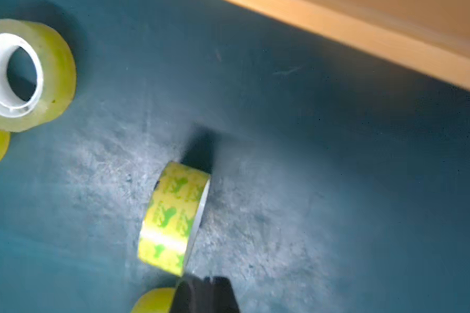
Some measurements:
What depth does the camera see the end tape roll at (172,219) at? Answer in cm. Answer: 12.8 cm
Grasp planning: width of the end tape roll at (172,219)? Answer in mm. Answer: 19 mm
